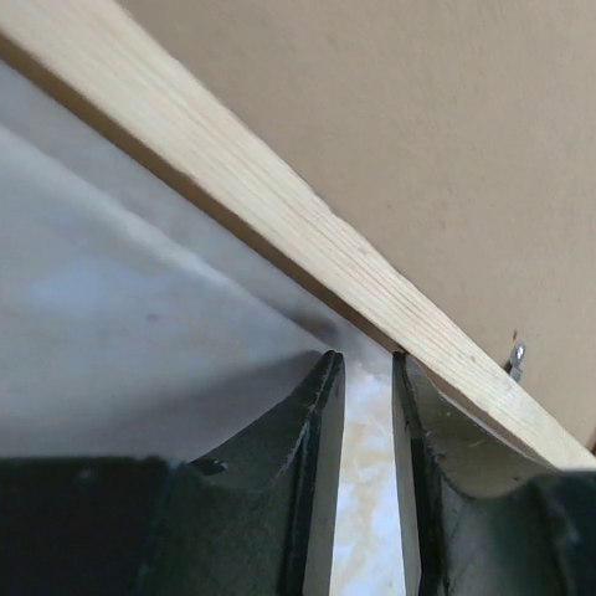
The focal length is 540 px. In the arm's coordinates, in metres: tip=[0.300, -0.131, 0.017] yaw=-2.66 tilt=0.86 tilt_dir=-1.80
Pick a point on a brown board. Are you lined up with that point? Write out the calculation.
Brown board: pixel (505, 129)
Spot straight below the gripper: (346, 357)
Offset right in the image: about 0.062 m
Offset up in the image: about 0.066 m
Image right, in the arm's axes = (cos(yaw), sin(yaw)) = (cos(-2.66), sin(-2.66)) = (-0.886, -0.463)
Image up, in the arm's axes = (-sin(yaw), cos(yaw)) = (0.463, -0.886)
Move = offset right * image right + offset up * image up = 0.062 * (-0.886, -0.463) + 0.066 * (0.463, -0.886) = (-0.024, -0.087) m
New position = tip + move = (0.300, -0.131) + (-0.024, -0.087) = (0.276, -0.218) m
Length of the move = sqrt((-0.024)^2 + (-0.087)^2) = 0.090 m
Lined up (within 0.02 m)? 0.090 >= 0.02, so no
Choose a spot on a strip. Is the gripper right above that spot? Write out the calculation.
Strip: pixel (73, 42)
Spot straight below the gripper: (346, 357)
Offset right in the image: about -0.065 m
Offset up in the image: about 0.076 m
Image right, in the arm's axes = (cos(yaw), sin(yaw)) = (cos(-2.66), sin(-2.66)) = (-0.886, -0.463)
Image up, in the arm's axes = (-sin(yaw), cos(yaw)) = (0.463, -0.886)
Move = offset right * image right + offset up * image up = -0.065 * (-0.886, -0.463) + 0.076 * (0.463, -0.886) = (0.093, -0.037) m
New position = tip + move = (0.300, -0.131) + (0.093, -0.037) = (0.393, -0.168) m
Length of the move = sqrt(0.093^2 + (-0.037)^2) = 0.100 m
Lined up (within 0.02 m)? 0.100 >= 0.02, so no
